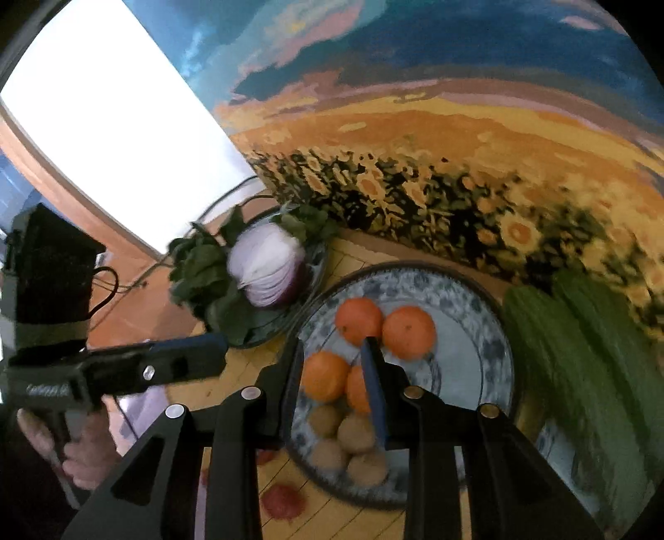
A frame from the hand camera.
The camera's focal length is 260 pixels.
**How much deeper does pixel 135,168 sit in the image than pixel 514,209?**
210 mm

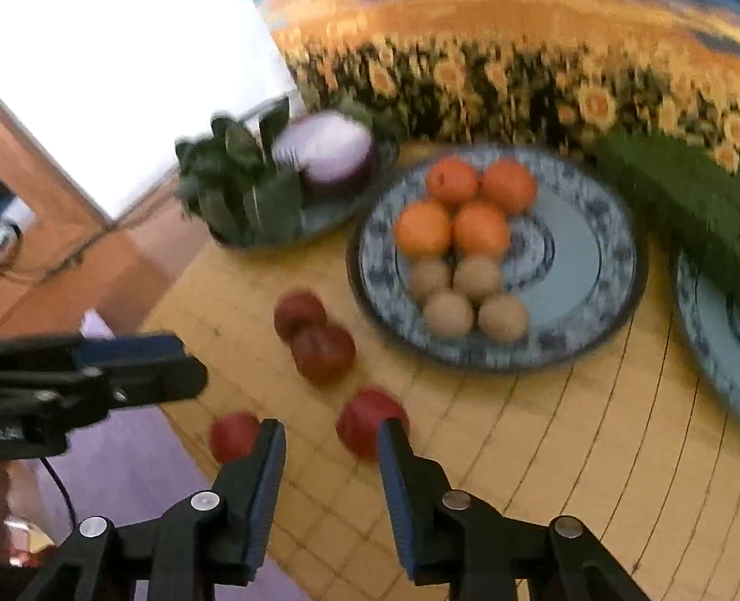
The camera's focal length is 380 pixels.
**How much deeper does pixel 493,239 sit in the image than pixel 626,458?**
57 mm

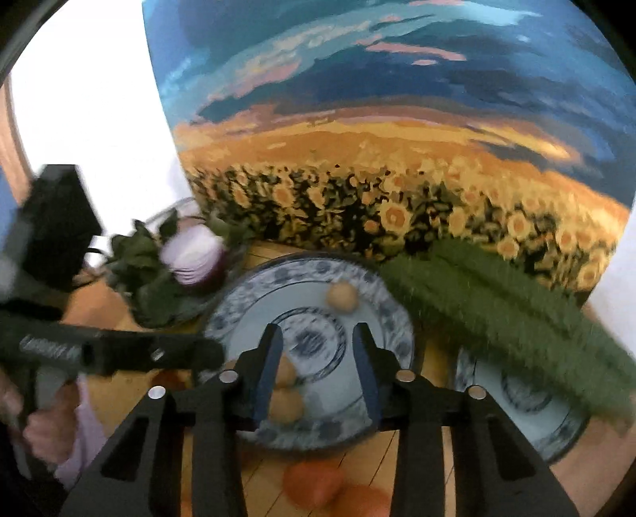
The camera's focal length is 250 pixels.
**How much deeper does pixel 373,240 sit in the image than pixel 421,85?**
105 mm

